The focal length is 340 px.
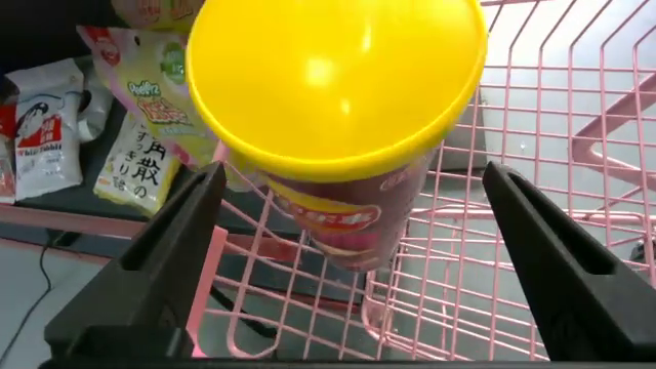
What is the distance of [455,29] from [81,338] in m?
0.098

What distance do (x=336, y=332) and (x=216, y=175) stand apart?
814 mm

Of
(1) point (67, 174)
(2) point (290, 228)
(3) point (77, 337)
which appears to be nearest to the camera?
(3) point (77, 337)

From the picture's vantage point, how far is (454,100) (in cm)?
7.2

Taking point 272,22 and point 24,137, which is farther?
point 24,137

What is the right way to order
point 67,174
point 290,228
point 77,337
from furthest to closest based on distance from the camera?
point 67,174, point 290,228, point 77,337

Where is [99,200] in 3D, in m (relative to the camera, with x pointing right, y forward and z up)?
(-0.334, 0.506, -0.024)

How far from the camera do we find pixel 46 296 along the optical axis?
1101mm

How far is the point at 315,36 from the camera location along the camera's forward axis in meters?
0.077

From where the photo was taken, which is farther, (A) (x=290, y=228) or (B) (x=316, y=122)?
(A) (x=290, y=228)

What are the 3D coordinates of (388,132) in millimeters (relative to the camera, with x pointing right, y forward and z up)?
(13, 70, 11)

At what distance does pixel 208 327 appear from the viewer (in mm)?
915

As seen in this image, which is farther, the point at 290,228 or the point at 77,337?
the point at 290,228

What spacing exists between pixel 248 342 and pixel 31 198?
57.4 centimetres

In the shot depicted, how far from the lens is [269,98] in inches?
2.94

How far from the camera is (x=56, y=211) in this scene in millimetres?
535

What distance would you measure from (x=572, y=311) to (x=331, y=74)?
75 mm

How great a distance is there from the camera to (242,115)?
7.5 cm

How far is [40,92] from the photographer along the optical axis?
0.566 m

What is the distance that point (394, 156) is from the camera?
7.1 centimetres

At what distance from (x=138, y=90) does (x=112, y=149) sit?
220 mm

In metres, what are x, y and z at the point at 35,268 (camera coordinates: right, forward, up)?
(-0.952, 1.124, -0.275)

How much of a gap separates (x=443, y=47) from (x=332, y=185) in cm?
3.9
